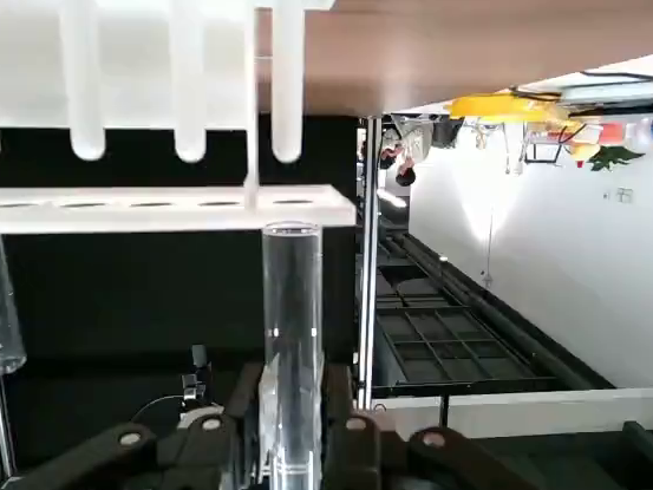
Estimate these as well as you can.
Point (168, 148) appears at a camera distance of 1.29 m.
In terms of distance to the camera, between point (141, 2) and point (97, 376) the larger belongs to point (97, 376).
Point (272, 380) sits 0.14 m from the camera.
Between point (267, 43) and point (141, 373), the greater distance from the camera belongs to point (141, 373).
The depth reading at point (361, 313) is 1.44 m.
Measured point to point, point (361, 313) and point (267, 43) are 1.19 m apart.
